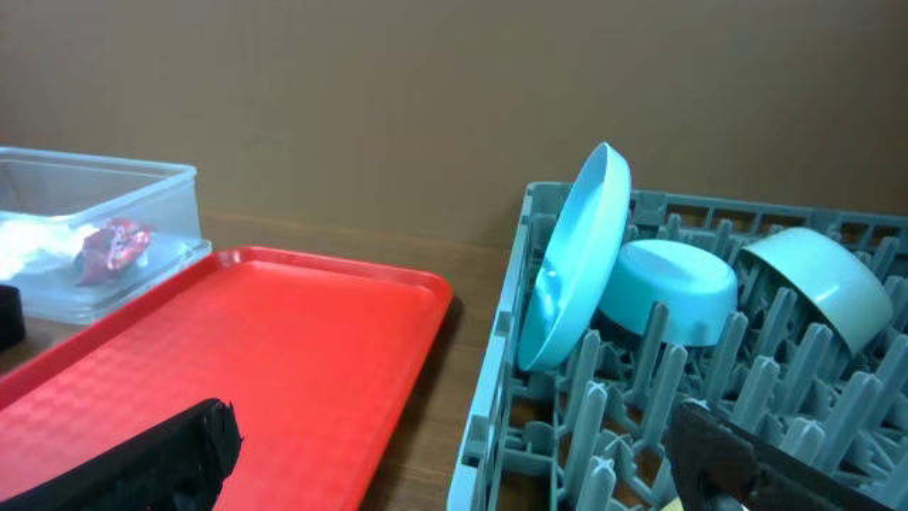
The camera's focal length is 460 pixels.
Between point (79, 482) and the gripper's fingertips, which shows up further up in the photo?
The gripper's fingertips

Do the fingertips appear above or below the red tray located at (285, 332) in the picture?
Below

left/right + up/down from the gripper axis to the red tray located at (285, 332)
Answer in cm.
Left: 15.7 cm, down: 17.7 cm

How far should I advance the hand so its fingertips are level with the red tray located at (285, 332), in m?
0.292 m

